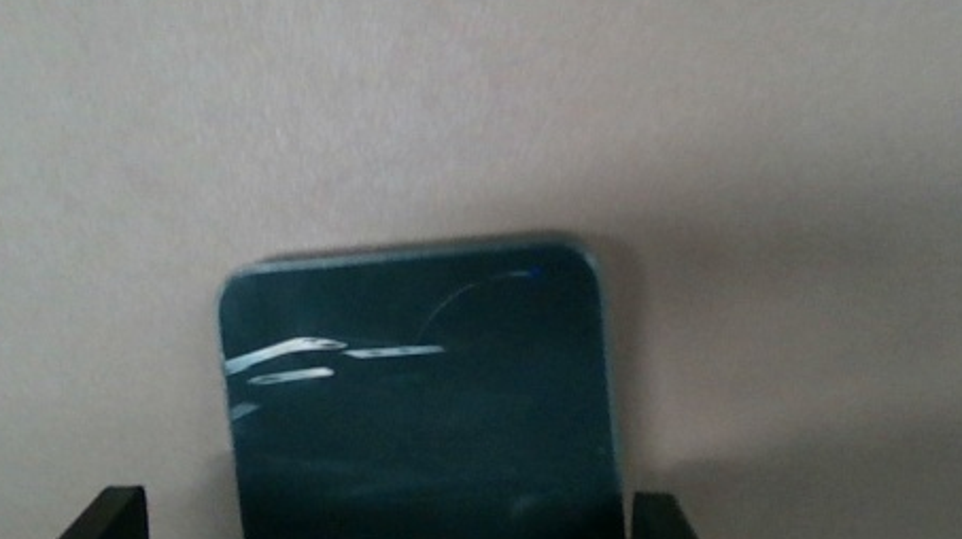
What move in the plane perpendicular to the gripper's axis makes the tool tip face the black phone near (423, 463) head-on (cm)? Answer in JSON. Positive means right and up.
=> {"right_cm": 0.5, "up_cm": 1.1}
